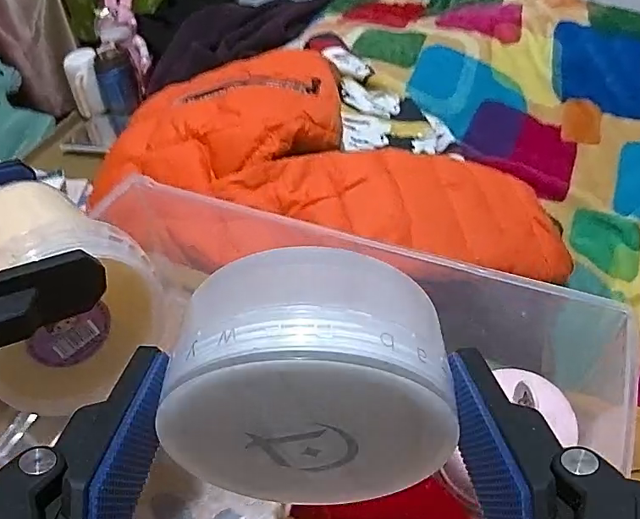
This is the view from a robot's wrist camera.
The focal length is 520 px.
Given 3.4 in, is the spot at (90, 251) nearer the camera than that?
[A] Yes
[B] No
[B] No

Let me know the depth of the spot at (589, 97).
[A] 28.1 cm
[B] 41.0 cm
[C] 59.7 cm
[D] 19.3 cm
[C] 59.7 cm

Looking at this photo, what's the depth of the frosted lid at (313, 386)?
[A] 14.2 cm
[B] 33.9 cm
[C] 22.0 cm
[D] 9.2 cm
[D] 9.2 cm

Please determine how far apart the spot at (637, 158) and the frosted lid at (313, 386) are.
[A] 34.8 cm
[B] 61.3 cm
[B] 61.3 cm

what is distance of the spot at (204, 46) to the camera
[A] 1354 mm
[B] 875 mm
[B] 875 mm

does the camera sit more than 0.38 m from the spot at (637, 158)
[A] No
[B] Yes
[B] Yes

